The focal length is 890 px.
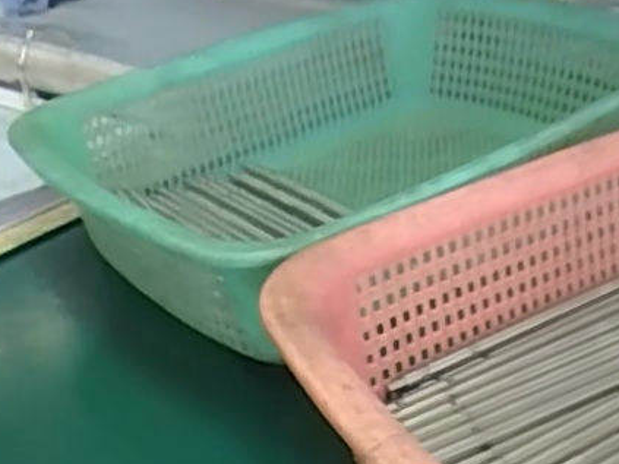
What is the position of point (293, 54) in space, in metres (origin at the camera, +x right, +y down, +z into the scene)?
(-0.010, -0.105, 0.532)

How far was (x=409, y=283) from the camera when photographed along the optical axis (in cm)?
31.6

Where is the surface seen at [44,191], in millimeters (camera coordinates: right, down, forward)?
(-150, -23, 503)

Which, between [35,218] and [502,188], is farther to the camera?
[35,218]

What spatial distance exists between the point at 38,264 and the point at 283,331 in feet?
0.821

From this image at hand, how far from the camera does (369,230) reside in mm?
314

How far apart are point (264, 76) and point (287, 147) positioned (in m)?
0.043

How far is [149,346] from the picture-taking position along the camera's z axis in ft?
1.311

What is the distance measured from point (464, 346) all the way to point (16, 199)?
0.903 feet

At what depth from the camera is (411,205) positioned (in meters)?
0.324

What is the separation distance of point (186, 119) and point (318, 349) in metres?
0.290

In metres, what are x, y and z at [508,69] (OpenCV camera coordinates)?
(0.117, -0.096, 0.527)

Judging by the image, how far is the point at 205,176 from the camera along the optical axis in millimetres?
505

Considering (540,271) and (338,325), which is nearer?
(338,325)

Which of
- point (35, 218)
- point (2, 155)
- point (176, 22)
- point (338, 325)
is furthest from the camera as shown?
point (176, 22)

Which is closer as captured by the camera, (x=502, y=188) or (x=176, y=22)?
(x=502, y=188)

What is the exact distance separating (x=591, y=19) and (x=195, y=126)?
0.225 m

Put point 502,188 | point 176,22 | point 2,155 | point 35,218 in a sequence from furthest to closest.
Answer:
1. point 176,22
2. point 2,155
3. point 35,218
4. point 502,188

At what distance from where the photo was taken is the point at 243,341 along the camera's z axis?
0.358 metres

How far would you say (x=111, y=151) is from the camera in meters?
0.470

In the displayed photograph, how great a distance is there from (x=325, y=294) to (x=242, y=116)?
265 millimetres

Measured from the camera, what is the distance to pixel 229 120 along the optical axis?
1.734 feet

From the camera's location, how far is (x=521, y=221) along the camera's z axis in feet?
1.100
